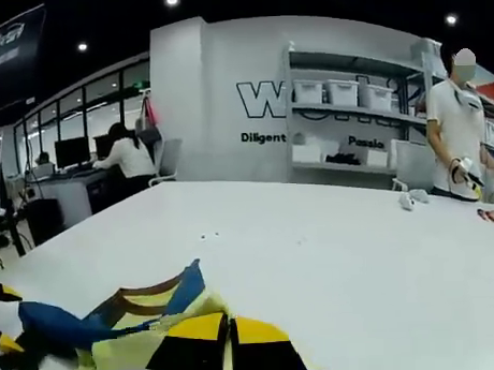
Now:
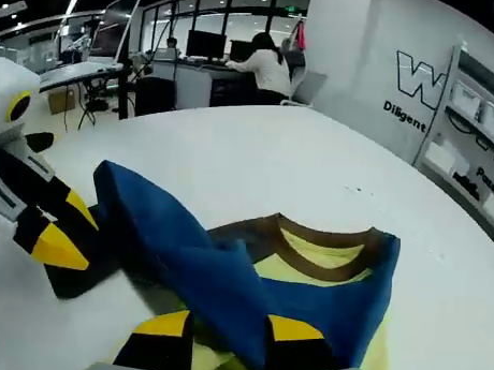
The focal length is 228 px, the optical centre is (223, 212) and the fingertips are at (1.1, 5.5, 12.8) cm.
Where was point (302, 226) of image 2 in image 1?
[139, 289]
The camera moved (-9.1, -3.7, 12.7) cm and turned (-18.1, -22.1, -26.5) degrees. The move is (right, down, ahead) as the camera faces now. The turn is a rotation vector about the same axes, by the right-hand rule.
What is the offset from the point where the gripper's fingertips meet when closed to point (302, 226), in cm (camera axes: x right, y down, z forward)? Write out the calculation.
In image 1: (139, 289)
Lens distortion: too large to triangulate
Depth ≈ 26.5 cm
Right of the camera ≈ 9.5 cm
Down from the camera ≈ 1.8 cm
From the fingertips = (right, down, depth) − fingertips = (9.5, 1.8, 26.5) − (1.1, 5.5, 12.8) = (8.4, -3.7, 13.7) cm
Would the fingertips close on that exact spot? no
